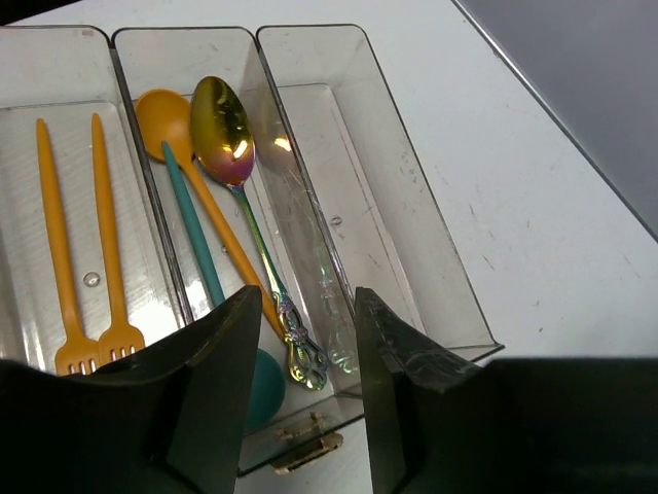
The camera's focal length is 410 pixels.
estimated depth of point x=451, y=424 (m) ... 0.044
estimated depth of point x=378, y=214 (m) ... 0.303
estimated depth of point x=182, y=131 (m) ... 0.252
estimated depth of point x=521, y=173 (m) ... 0.369
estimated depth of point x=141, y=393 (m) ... 0.051
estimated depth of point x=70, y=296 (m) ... 0.211
